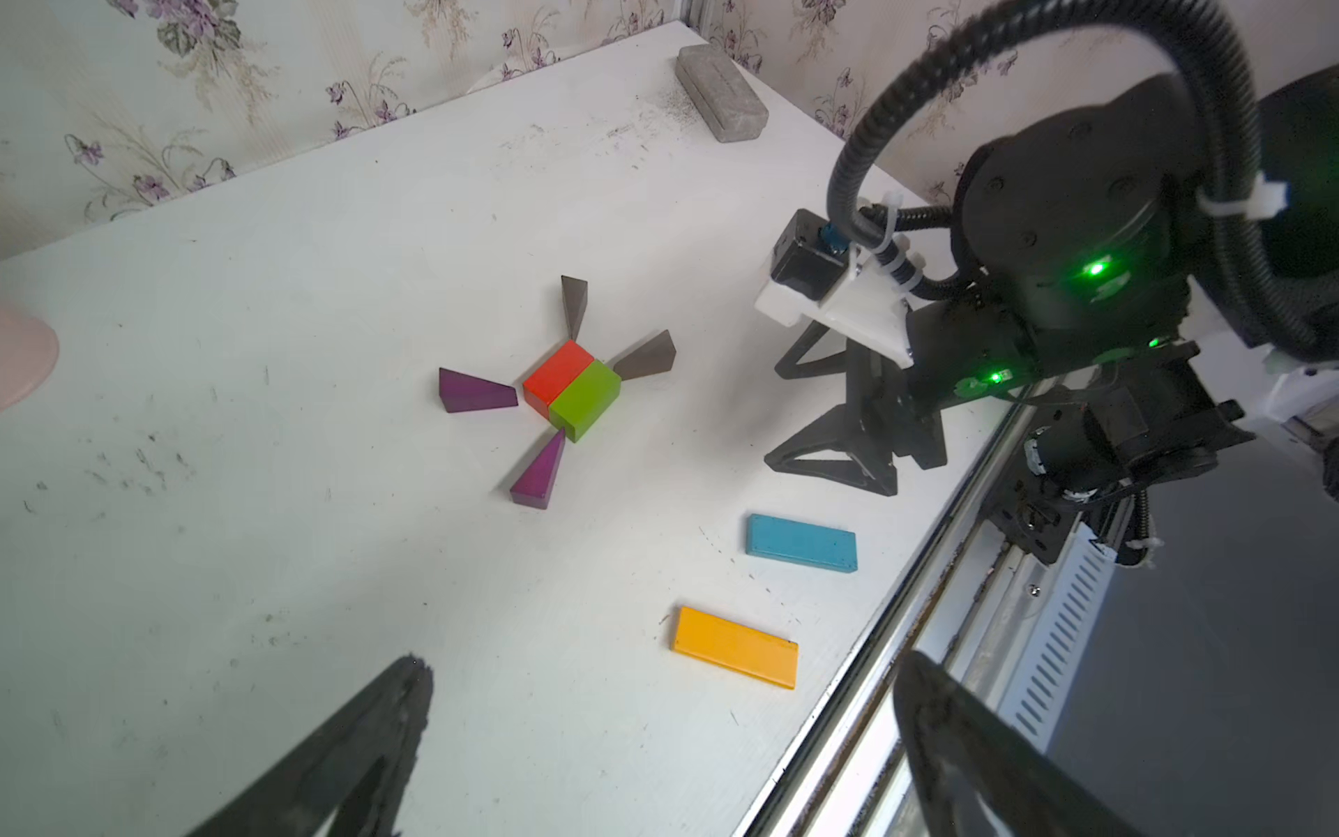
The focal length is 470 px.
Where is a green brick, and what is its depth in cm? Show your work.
Location: (588, 396)
Opposite edges: (559, 428), (611, 370)
Size in pixels = √((611 − 559)² + (428 − 370)²) = 78 px
Physical size ≈ 6.4 cm
Distance from the camera = focal length × physical size / size in pixels = 470 × 6.4 / 78 = 38.6 cm
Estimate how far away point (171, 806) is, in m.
0.27
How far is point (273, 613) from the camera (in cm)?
31.5
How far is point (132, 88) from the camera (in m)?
0.41
